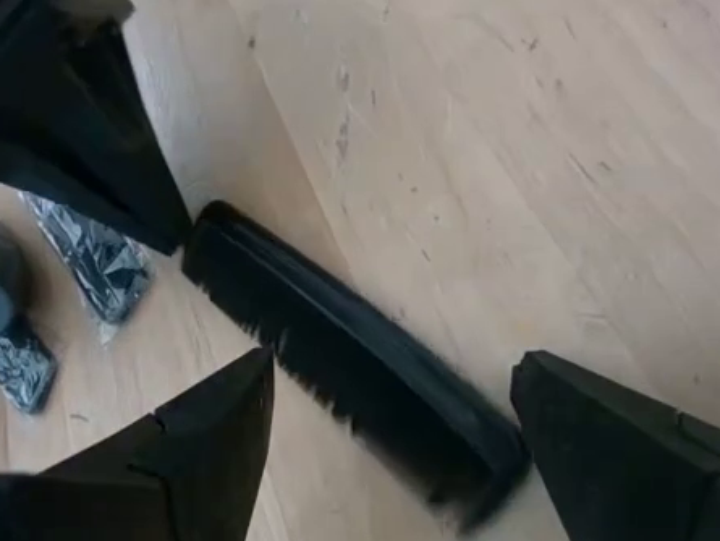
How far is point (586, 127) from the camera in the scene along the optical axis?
0.116 metres

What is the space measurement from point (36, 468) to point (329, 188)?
0.169 m

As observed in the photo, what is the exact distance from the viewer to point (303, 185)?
6.18 inches

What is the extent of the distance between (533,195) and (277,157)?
0.268ft

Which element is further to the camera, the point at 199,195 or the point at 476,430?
the point at 199,195

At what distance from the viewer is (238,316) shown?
16.0 centimetres

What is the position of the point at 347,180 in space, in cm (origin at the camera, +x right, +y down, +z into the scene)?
(-0.4, -2.5, 14.8)

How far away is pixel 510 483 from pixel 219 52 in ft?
0.561

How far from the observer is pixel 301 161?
15.9 cm

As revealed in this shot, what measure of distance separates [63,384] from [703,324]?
21.5 cm

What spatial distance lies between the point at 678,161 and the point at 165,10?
20.4cm

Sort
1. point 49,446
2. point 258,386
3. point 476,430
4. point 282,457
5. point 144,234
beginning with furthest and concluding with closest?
point 49,446, point 144,234, point 282,457, point 476,430, point 258,386

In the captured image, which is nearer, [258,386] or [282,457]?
[258,386]

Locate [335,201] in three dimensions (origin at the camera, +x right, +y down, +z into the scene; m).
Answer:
(-0.007, -0.019, 0.149)

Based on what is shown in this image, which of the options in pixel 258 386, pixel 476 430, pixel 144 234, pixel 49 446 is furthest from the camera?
pixel 49 446

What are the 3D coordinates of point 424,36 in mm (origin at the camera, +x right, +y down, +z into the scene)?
(17, -63, 143)

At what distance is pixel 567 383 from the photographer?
8.7 cm

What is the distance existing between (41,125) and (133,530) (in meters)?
0.143

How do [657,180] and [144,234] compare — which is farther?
[144,234]

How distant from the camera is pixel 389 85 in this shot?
0.482 feet

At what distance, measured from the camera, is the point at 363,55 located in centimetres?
15.4

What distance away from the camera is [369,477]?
0.415ft

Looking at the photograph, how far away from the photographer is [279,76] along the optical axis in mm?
172
